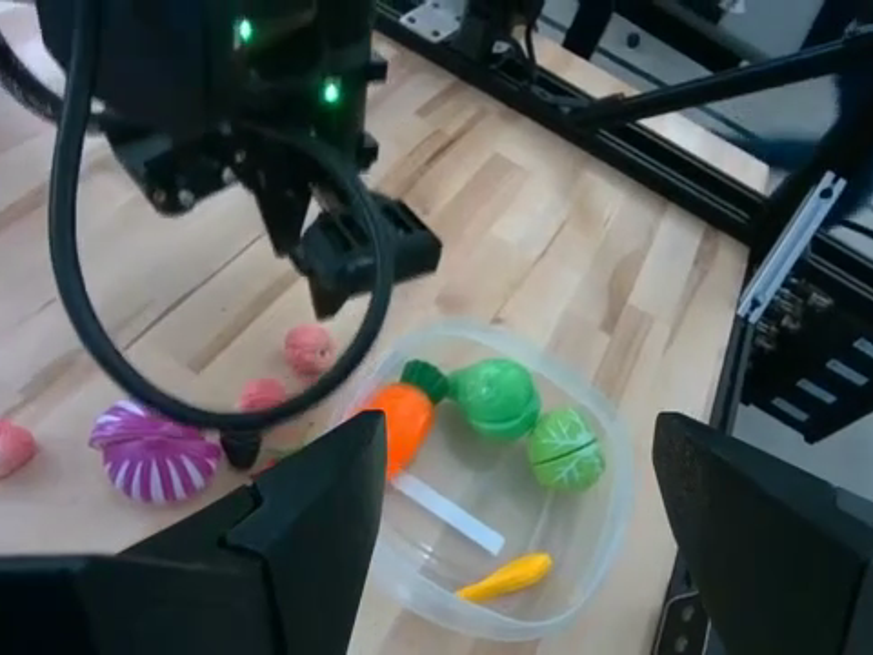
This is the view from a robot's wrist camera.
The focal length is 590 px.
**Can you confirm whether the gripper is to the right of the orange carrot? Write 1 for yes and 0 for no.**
1

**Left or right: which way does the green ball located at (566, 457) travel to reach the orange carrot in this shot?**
left

